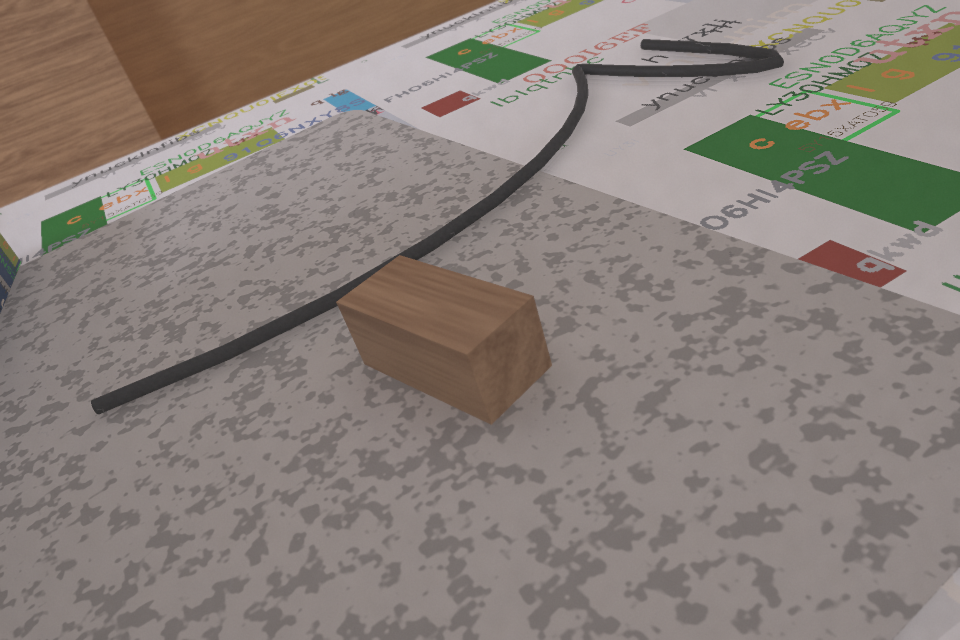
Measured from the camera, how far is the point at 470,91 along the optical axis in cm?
39.5

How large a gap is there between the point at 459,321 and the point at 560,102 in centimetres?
19.7

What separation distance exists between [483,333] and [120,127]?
2.387 metres

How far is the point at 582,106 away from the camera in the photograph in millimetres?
327

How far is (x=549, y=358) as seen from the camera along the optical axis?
19.9 cm

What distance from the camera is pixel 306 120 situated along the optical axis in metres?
0.428

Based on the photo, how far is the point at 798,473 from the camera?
154 millimetres

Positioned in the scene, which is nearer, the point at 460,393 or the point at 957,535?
the point at 957,535

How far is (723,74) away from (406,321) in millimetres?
207

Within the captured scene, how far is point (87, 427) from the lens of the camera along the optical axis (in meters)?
0.235

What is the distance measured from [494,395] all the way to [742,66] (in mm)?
210

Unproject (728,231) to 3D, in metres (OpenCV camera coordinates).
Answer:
(0.076, -0.027, 0.230)

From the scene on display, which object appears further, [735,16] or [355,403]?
[735,16]

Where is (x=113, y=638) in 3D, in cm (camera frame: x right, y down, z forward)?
(-8.0, 7.0, 16.5)

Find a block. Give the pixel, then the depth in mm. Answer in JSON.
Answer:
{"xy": [448, 335], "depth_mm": 183}

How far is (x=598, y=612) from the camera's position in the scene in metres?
0.141

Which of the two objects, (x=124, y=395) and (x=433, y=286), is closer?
(x=433, y=286)

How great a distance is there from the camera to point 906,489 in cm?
14.4
